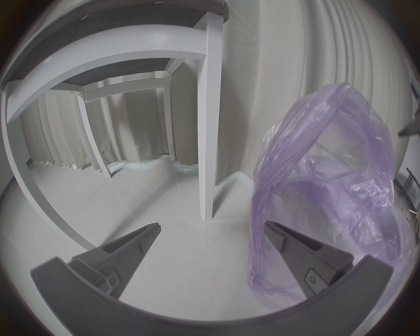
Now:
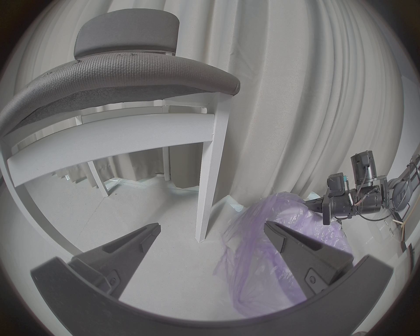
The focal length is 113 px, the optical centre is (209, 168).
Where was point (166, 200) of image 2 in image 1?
[170, 178]
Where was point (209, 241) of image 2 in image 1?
[217, 220]
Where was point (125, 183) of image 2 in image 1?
[128, 165]
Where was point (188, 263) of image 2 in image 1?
[190, 247]
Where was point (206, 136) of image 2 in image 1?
[198, 48]
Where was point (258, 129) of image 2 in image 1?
[267, 86]
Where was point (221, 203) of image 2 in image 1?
[232, 181]
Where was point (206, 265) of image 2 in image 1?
[213, 250]
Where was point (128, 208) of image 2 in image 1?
[129, 187]
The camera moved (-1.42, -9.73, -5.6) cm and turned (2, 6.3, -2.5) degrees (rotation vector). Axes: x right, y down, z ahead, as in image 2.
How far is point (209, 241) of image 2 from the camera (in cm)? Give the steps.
Same point in image 1: (217, 220)
Lens distortion: too large to triangulate
Estimated depth: about 34.8 cm
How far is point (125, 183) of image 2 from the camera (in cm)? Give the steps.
Same point in image 1: (128, 165)
Lens distortion: too large to triangulate
Estimated depth: about 51.2 cm
